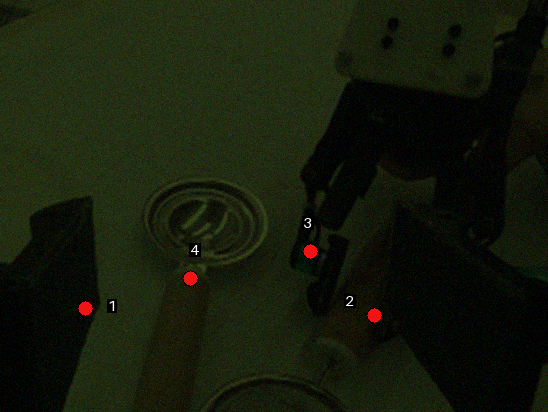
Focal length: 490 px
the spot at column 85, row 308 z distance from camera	8.8 cm.
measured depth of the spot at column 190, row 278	23.9 cm.
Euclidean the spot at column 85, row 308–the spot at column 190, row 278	15.2 cm.
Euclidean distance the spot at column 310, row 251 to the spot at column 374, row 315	4.1 cm.
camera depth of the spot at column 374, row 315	23.8 cm.
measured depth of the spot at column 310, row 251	24.8 cm.
